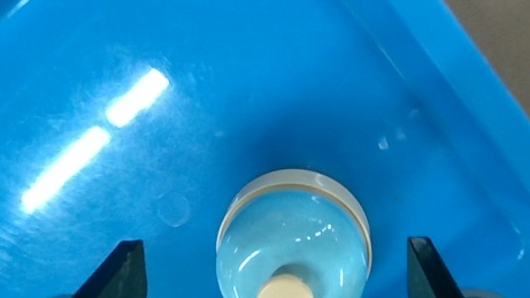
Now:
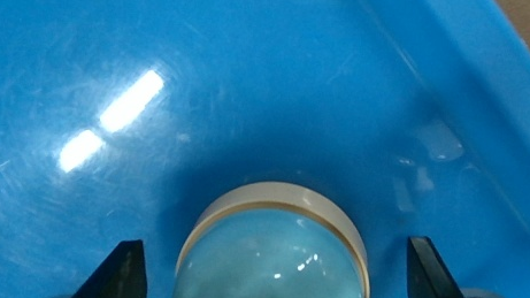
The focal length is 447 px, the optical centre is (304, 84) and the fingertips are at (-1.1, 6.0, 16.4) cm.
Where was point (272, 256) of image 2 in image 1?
[294, 225]
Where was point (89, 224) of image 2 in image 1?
[144, 206]
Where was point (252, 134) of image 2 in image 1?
[275, 128]
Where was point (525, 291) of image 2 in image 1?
[498, 255]
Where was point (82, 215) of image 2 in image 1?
[138, 198]
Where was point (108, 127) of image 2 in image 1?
[159, 126]
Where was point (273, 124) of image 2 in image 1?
[290, 120]
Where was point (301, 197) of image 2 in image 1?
[315, 180]
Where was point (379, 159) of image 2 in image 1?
[375, 145]
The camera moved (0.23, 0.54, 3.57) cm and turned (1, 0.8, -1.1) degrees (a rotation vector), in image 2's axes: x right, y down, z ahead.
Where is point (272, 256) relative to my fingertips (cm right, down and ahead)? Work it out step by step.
Match in image 1: (294, 225)
Lens distortion: small
Without the rotation = (294, 225) rotated by (-1, -0.8, 1.1) degrees = (285, 233)
Parallax in y = 233 - 256 = -23 px
Pixels from centre = 233 - 84 = 149 px
Depth = (focal length × move down - pixels from centre × move ahead) / parallax = (447 × 0.54 - 149 × 3.57) / (-23) = (241.38 - 531.93) / (-23) = -290.55 / (-23) = 12.6 cm
Right of the camera = (x - centre x) × depth / focal length = (272 - 304) × 12.6 / 447 = -0.9 cm
Down from the camera = (y - centre y) × depth / focal length = (256 - 84) × 12.6 / 447 = 4.8 cm
Offset = (right, down, depth) - fingertips = (-0.9, 4.8, 12.6) - (-1.1, 6.0, 16.4) = (0.2, -1.2, -3.8) cm
Is that point where the fingertips would close? maybe
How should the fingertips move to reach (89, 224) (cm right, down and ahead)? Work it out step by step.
Match in image 1: (144, 206)
Lens distortion: small
Without the rotation = (144, 206) rotated by (-1, -0.8, 1.1) degrees = (134, 212)
Parallax in x = 134 - 89 = 45 px
Pixels from centre = 134 - 304 = -170 px
Depth = (focal length × move right - pixels from centre × move ahead) / parallax = (447 × 0.23 - (-170) × 3.57) / 45 = (102.81 - (-606.9)) / 45 = 709.71 / 45 = 15.8 cm
Right of the camera = (x - centre x) × depth / focal length = (89 - 304) × 15.8 / 447 = -7.6 cm
Down from the camera = (y - centre y) × depth / focal length = (224 - 84) × 15.8 / 447 = 4.9 cm
Offset = (right, down, depth) - fingertips = (-7.6, 4.9, 15.8) - (-1.1, 6.0, 16.4) = (-6.5, -1.1, -0.6) cm
Is that point where the fingertips would close? no
